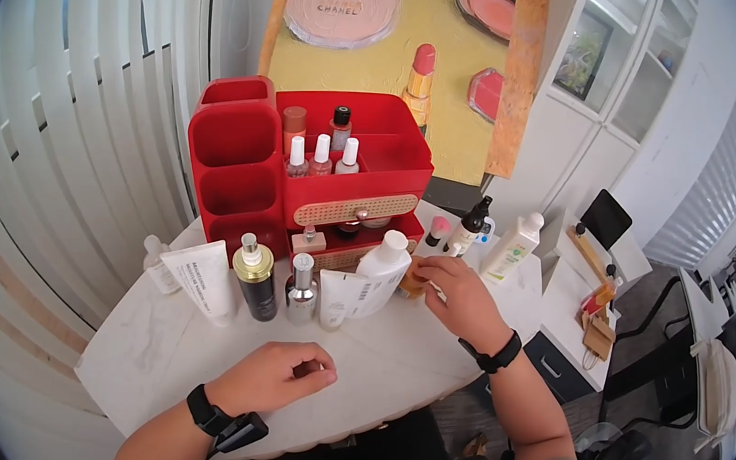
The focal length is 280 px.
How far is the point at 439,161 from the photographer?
921mm

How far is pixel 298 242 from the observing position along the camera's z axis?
37.8 centimetres

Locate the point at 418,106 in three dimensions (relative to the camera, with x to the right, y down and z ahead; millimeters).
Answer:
(166, -404, 860)

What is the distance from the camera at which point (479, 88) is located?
861mm

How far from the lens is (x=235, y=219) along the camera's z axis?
38.5cm

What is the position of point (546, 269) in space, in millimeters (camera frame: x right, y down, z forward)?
(750, 169, 1014)

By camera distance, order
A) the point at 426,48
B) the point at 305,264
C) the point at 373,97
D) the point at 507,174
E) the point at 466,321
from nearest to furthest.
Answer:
the point at 305,264
the point at 466,321
the point at 373,97
the point at 426,48
the point at 507,174

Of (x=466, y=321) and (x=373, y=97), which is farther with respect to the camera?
(x=373, y=97)

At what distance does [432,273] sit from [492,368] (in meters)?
0.160

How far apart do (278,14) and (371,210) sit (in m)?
0.803

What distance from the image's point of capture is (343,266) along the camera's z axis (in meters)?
0.434

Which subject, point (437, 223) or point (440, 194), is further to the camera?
point (440, 194)

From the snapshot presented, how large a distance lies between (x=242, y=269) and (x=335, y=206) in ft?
0.522

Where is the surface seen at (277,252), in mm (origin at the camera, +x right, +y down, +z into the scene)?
(-150, 37, 455)

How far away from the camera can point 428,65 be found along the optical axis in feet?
2.665

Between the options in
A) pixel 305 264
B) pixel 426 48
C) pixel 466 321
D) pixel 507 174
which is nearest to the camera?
pixel 305 264

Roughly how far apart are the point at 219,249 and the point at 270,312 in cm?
13.6

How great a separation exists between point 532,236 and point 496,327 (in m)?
0.204

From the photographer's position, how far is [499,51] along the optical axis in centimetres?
81.8

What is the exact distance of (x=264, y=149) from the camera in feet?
1.144

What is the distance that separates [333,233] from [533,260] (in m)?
0.483

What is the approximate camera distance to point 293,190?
0.350 m

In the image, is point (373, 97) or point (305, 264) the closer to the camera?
point (305, 264)
